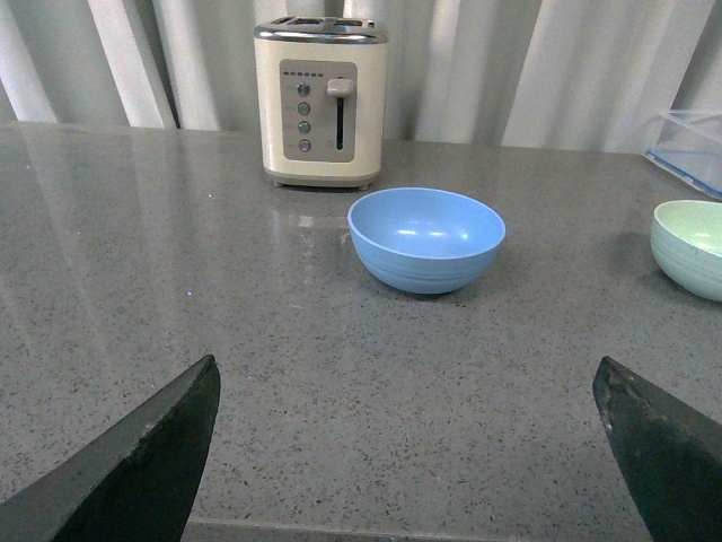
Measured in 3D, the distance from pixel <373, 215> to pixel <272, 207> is 6.4 in.
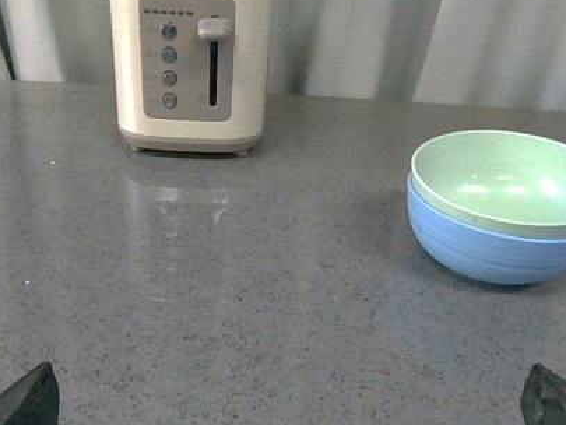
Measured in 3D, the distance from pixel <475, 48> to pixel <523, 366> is 22.2 in.
